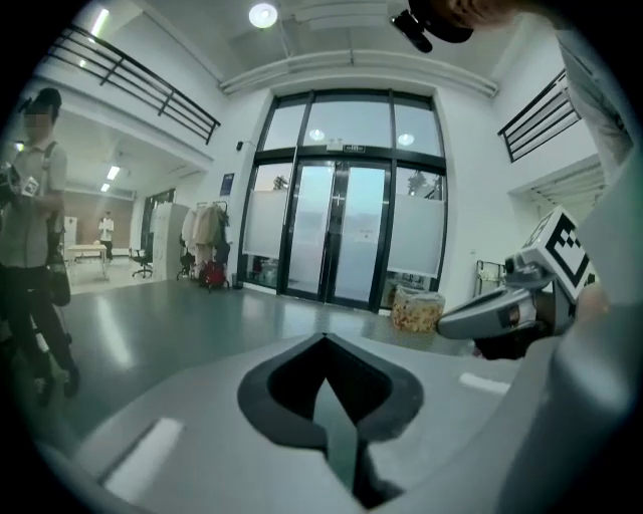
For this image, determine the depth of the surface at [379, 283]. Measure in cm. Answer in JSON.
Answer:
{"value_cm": 211.3}
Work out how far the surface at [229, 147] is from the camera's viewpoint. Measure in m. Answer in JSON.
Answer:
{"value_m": 2.296}
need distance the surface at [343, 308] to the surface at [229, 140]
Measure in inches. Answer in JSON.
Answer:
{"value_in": 152.1}
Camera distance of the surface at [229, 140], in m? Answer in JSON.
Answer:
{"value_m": 2.300}
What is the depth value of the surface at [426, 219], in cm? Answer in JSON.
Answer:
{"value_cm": 197.7}
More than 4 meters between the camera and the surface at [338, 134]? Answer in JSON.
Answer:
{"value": false}
